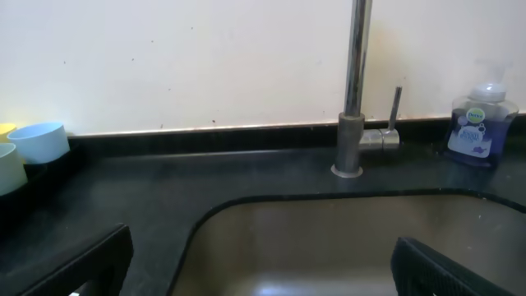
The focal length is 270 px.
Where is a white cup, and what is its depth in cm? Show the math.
Pixel: (13, 179)
Opposite edges: (13, 144), (13, 190)
Size in pixels = 190 - 144 = 46 px
Actual size ~ 7.3 cm
Depth = focal length * actual size / size in pixels = 270 * 7.3 / 46 = 42.8 cm
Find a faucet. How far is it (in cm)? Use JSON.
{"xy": [357, 140], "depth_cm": 37.0}
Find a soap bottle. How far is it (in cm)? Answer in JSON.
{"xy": [485, 113], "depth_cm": 35.1}
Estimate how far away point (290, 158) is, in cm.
42.9
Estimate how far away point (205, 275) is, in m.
0.281
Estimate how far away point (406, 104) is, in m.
0.499
